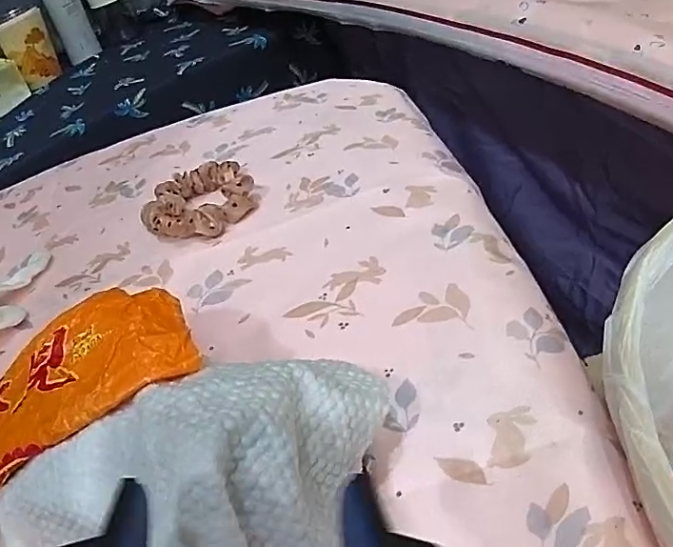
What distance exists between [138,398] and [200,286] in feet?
0.460

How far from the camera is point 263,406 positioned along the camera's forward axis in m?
0.154

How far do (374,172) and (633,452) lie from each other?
224 millimetres

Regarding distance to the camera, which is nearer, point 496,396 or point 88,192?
point 496,396

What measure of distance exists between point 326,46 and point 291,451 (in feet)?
2.478

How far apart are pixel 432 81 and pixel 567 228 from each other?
0.252 m

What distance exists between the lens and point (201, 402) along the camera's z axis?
0.154m

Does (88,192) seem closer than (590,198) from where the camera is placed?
Yes

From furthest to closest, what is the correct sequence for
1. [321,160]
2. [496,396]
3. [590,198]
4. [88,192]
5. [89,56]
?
[89,56] → [590,198] → [88,192] → [321,160] → [496,396]

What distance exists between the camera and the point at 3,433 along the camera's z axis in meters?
0.184

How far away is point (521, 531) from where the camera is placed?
0.173m

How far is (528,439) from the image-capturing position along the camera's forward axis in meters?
0.197

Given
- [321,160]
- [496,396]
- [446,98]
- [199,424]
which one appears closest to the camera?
[199,424]

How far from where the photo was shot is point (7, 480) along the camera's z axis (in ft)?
0.570

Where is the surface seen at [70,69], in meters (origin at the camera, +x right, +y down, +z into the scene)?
(-0.433, -0.361, 0.889)

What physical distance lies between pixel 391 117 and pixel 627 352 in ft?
0.852

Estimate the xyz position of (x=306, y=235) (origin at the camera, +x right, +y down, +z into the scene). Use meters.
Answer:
(-0.016, -0.020, 0.320)

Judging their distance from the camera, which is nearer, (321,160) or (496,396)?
(496,396)

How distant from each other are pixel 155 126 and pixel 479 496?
0.644 meters

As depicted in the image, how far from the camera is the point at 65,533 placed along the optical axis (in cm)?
15.7

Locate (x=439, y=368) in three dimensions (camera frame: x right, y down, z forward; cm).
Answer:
(4.1, 3.7, 23.1)

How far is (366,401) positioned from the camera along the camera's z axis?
0.179m

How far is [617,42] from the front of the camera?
14.05 inches
